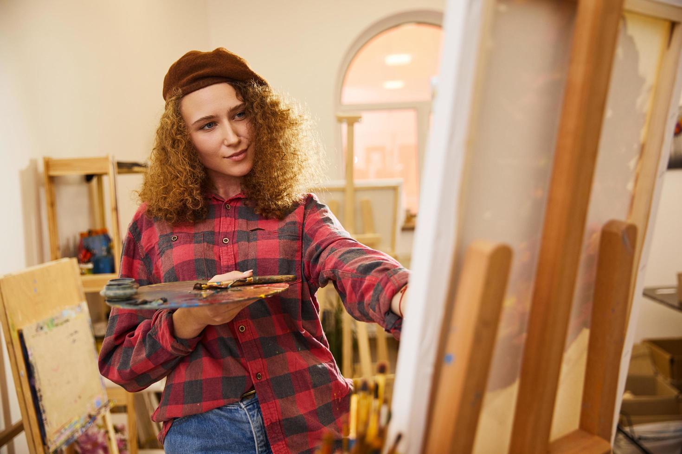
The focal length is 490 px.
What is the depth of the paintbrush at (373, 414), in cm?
54.2
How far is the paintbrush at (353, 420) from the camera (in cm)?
57.3
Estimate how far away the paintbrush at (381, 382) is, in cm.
56.1
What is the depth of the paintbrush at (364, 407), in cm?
55.4
